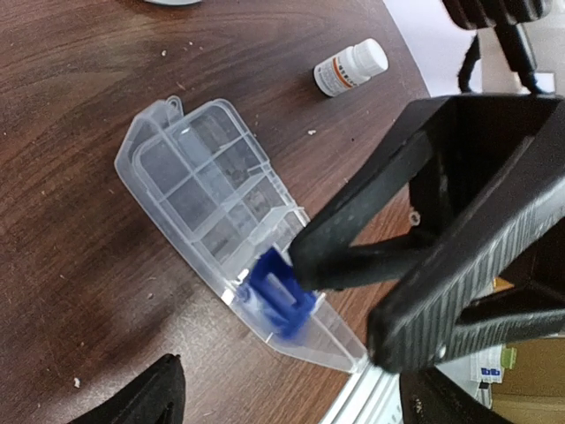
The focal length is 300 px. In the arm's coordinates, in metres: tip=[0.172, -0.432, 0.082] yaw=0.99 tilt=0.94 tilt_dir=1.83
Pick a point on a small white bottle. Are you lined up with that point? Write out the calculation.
Small white bottle: at (350, 68)
Spot straight below the gripper: (201, 341)
Gap right in the picture ~ 0.086 m
Gap up in the picture ~ 0.197 m
Picture right, in the arm's axes = (cos(yaw), sin(yaw)) = (cos(0.99), sin(0.99)) = (0.549, 0.836)
Picture up, in the arm's axes = (-sin(yaw), cos(yaw)) = (-0.836, 0.549)
Move = gap right * picture right + gap up * picture up = 0.086 * (0.549, 0.836) + 0.197 * (-0.836, 0.549) = (-0.117, 0.180) m
Goal = tip + move = (0.172, -0.432) + (-0.117, 0.180) = (0.055, -0.252) m
Distance to move = sqrt((-0.117)**2 + 0.180**2) = 0.215 m
Lined up (within 0.02 m)? 0.215 >= 0.02, so no
